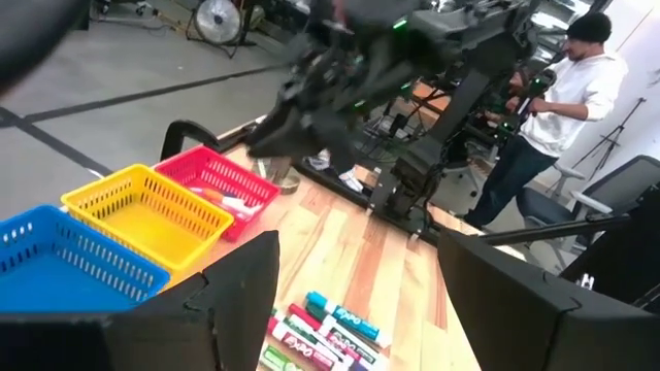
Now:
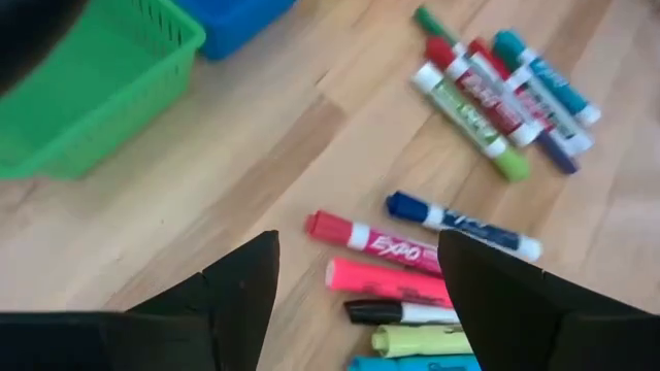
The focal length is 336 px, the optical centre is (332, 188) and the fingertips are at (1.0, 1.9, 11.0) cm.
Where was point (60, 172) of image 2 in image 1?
out of view
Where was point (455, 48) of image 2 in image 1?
[276, 316]
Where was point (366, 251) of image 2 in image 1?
out of view
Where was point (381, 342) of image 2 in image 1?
out of view
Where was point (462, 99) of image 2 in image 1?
[286, 356]
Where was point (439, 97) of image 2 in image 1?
[268, 360]
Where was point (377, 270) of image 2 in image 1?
out of view
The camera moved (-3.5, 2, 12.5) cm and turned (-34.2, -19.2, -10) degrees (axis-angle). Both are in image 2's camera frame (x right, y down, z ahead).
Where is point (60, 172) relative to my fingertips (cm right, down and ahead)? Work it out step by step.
In image 1: out of view, so can't triangulate
Estimated depth ≈ 16.8 cm
Right of the camera ≈ -13.8 cm
Down from the camera ≈ -0.8 cm
From the fingertips = (right, down, depth) − fingertips = (-13.8, -0.8, 16.8) − (1.0, 1.9, 11.0) = (-14.8, -2.7, 5.8) cm
Between the fingers? no
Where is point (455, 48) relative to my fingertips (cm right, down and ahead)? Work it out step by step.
In image 1: (276, 316)
Lens distortion: small
Without the rotation = (276, 316) rotated by (34.2, 19.2, 10) degrees = (390, 106)
Shift in x = 390 − 455 = -65 px
Pixels from centre = 390 − 332 = 58 px
Depth = (focal length × move right − pixels from centre × move ahead) ÷ shift = (336 × (-3.5) − 58 × 12.5) ÷ (-65) = (-1176 − 725) ÷ (-65) = -1901 ÷ (-65) = 29.2 cm
Right of the camera ≈ 10.8 cm
Down from the camera ≈ -12.3 cm
From the fingertips = (right, down, depth) − fingertips = (10.8, -12.3, 29.2) − (1.0, 1.9, 11.0) = (9.8, -14.2, 18.2) cm
Between the fingers? no
